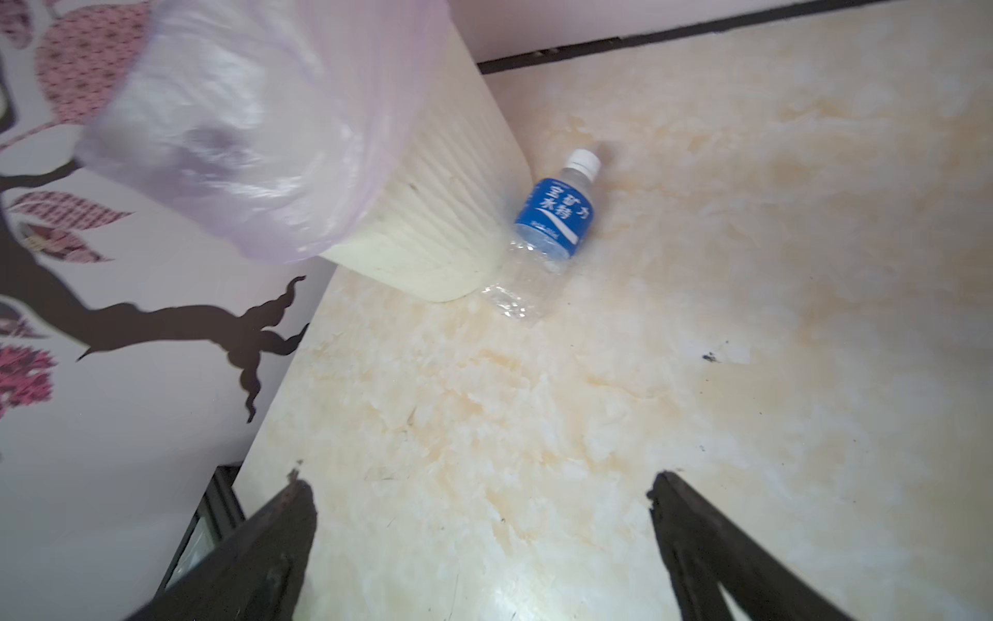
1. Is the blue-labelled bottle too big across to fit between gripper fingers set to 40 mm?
yes
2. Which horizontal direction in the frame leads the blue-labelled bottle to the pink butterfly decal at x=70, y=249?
left
